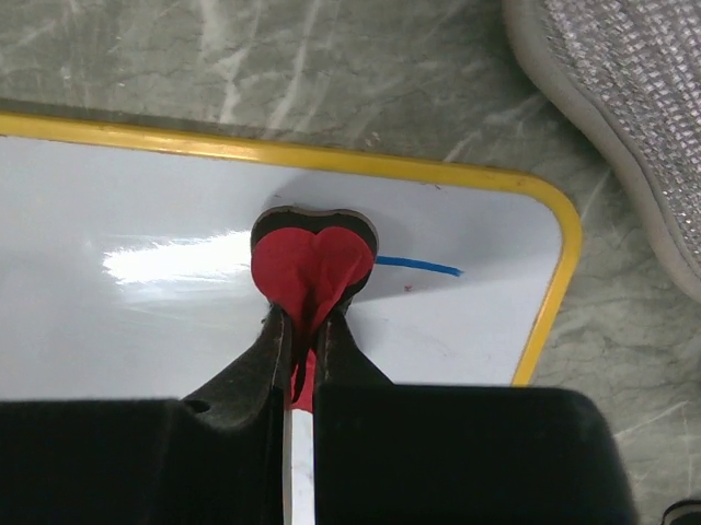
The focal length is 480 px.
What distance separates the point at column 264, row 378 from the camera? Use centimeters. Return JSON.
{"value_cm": 8.8}
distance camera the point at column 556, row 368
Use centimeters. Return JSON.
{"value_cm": 18.4}
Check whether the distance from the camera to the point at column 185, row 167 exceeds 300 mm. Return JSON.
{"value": false}
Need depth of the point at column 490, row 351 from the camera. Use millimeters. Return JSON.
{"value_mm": 175}
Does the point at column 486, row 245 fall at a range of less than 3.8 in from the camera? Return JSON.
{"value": false}
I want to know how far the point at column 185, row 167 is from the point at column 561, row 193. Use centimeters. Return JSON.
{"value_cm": 11.4}
